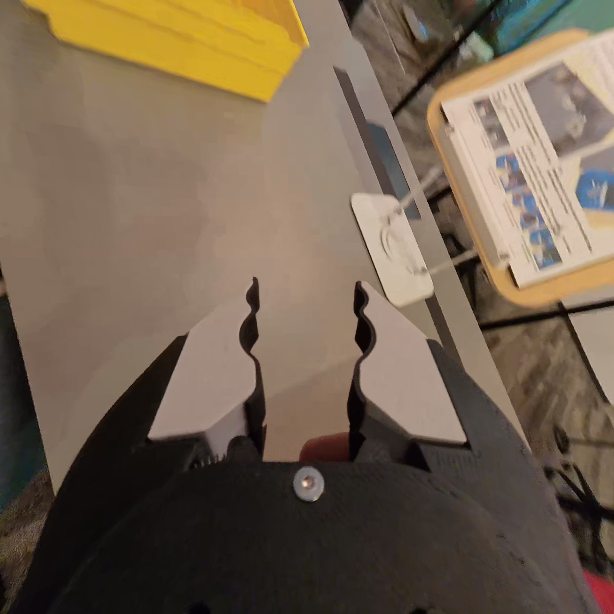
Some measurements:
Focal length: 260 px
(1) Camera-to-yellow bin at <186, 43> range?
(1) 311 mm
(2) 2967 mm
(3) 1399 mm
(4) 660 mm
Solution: 1
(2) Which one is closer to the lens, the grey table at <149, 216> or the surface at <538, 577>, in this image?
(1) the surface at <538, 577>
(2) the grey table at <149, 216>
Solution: 1
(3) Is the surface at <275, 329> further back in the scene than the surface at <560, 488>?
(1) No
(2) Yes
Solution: 1
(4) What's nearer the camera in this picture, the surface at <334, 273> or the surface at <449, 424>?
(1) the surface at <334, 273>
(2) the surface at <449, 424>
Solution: 2
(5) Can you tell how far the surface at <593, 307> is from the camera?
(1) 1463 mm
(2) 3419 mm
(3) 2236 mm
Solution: 1
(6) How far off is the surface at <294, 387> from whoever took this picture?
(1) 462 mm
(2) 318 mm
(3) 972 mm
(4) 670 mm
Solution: 2
